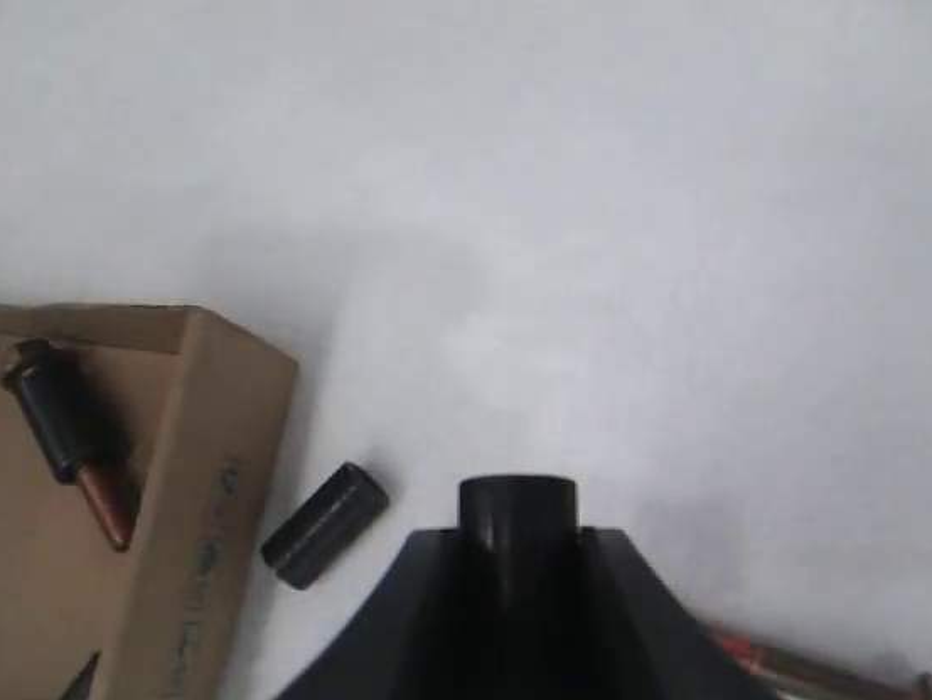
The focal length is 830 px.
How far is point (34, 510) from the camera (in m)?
0.262
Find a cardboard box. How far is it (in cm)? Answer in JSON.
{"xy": [177, 490], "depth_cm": 20.9}
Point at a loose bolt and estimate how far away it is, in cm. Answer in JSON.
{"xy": [843, 692], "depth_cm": 20.0}
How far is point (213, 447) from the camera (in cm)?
22.1
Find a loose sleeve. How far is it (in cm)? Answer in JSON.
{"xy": [324, 523], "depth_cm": 22.9}
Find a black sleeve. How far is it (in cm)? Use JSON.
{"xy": [516, 633], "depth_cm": 10.5}
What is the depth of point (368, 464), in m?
0.246
